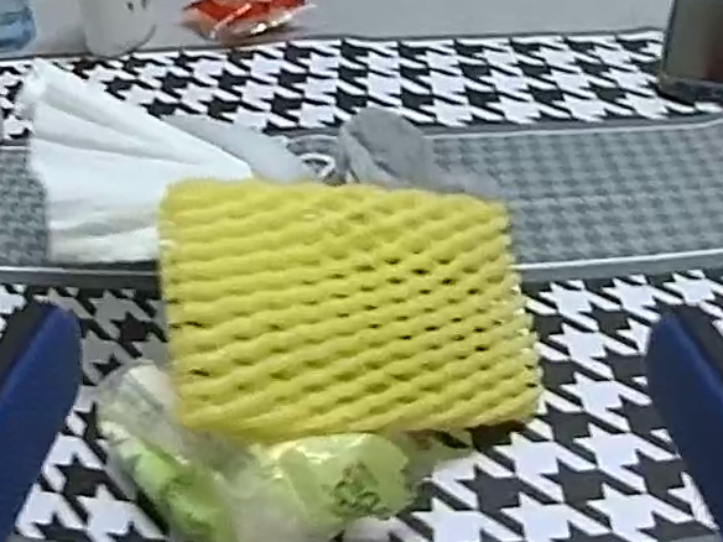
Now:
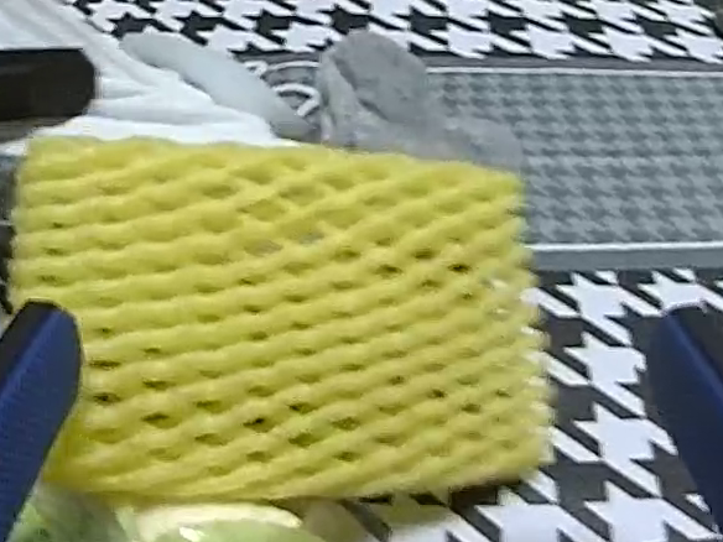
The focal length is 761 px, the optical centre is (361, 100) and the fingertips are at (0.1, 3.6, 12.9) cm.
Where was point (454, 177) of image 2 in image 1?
[462, 205]
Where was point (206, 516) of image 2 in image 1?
[310, 441]
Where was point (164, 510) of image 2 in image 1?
[277, 442]
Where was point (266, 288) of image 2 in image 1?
[343, 283]
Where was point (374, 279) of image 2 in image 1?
[412, 276]
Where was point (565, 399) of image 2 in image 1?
[552, 370]
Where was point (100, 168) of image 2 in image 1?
[228, 200]
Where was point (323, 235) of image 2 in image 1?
[377, 246]
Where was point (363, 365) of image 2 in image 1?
[409, 336]
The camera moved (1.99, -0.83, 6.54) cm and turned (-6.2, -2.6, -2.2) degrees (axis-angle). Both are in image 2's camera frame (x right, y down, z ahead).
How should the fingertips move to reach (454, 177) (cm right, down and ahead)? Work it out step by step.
Same point in image 1: (462, 205)
Lens distortion: small
With the camera's turn undone = (462, 205) rotated by (6.2, 2.6, 2.2) degrees = (494, 127)
Shift in y = 127 - 177 = -50 px
Pixels from centre = 127 - 100 = 27 px
Depth = (focal length * move down - pixels from centre * move ahead) / shift = (761 * (-0.83) - 27 * 6.54) / (-50) = (-631.63 - 176.58) / (-50) = -808.21 / (-50) = 16.2 cm
Right of the camera = (x - centre x) * depth / focal length = (454 - 361) * 16.2 / 761 = 2.0 cm
Down from the camera = (y - centre y) * depth / focal length = (177 - 100) * 16.2 / 761 = 1.6 cm
Offset = (right, down, depth) - fingertips = (2.0, 1.6, 16.2) - (0.1, 3.6, 12.9) = (1.9, -2.0, 3.3) cm
If I closed now, would that point be between the fingertips? no
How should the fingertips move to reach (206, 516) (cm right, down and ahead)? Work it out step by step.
Same point in image 1: (310, 441)
Lens distortion: too large to triangulate
Depth by eye ≈ 11.4 cm
Right of the camera ≈ -2.7 cm
Down from the camera ≈ 7.1 cm
Offset = (right, down, depth) - fingertips = (-2.7, 7.1, 11.4) - (0.1, 3.6, 12.9) = (-2.8, 3.5, -1.5) cm
If I closed now, would that point be between the fingertips? no
